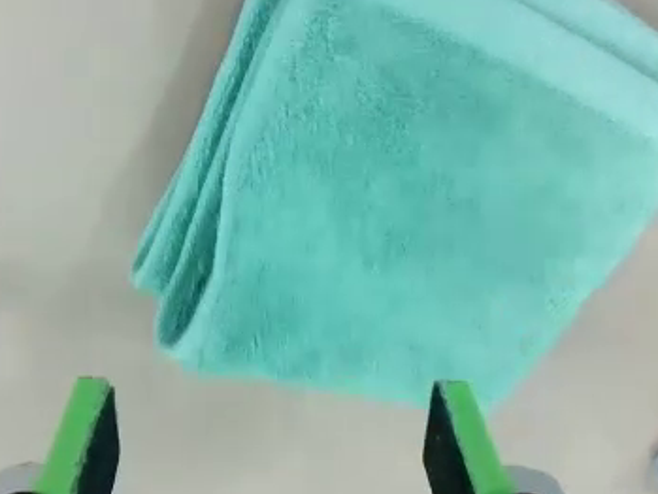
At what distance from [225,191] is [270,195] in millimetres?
14

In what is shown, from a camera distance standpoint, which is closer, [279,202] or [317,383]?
[279,202]

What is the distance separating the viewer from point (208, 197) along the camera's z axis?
220 millimetres

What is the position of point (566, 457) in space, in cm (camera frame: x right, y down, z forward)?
(14.1, 12.4, 37.6)

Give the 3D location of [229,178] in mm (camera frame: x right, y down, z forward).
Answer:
(-31, -21, 210)

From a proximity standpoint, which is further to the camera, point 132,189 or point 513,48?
point 132,189

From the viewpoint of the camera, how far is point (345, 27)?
0.184 meters

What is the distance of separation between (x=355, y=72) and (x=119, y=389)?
6.87 inches

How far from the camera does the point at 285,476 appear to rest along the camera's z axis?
33.5cm

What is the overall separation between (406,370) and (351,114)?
10.9 centimetres

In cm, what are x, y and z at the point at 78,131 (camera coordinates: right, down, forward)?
(-8.4, -3.9, 21.6)

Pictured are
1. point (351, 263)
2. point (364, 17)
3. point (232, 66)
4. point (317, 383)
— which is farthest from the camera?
point (317, 383)

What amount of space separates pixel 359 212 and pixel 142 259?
0.267ft

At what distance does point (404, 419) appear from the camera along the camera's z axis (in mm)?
325

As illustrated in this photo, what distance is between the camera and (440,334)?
0.833 ft

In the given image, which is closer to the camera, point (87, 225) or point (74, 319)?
point (87, 225)

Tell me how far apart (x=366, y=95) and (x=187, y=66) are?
6.0 cm

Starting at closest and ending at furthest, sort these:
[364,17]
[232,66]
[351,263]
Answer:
1. [364,17]
2. [232,66]
3. [351,263]

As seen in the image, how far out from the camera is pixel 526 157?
0.215 m

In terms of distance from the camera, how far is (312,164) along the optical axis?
20.8 cm

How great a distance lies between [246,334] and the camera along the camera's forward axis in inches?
9.29

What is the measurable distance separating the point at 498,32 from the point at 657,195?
94mm

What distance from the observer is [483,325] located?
25.6 centimetres
